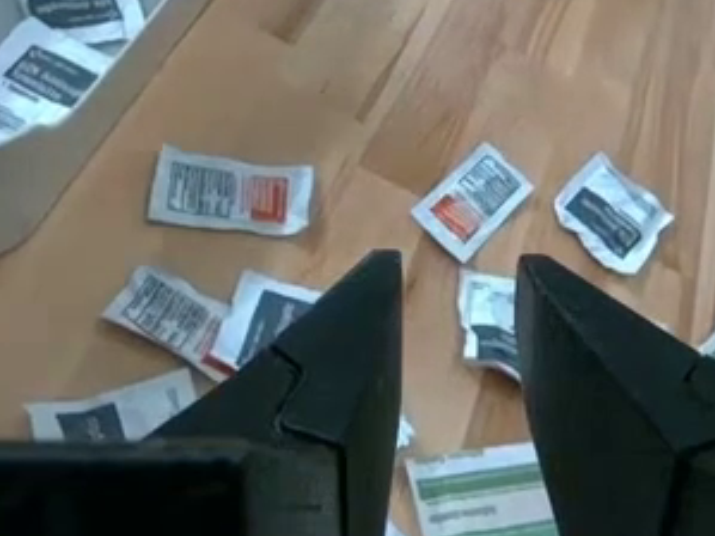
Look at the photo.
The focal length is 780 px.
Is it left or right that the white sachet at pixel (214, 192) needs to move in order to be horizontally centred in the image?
right
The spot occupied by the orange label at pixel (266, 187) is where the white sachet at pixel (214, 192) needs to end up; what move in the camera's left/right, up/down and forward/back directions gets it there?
0.8 in to the right, then 0.1 in up, then 0.4 in forward
